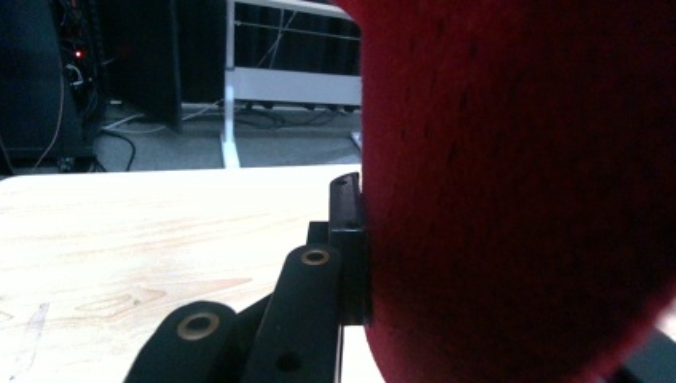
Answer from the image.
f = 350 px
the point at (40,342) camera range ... 23.6 cm
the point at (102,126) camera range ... 157.7 cm
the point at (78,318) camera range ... 25.4 cm
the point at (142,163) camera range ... 139.8 cm
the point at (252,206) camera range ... 40.2 cm
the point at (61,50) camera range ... 111.9 cm
